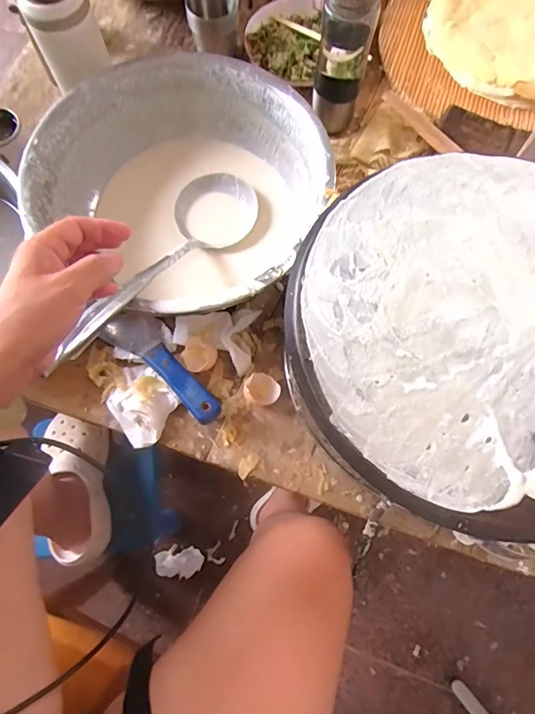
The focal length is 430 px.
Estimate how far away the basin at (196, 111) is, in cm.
55.5
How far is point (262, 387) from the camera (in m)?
0.52
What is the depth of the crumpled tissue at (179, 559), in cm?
92.0
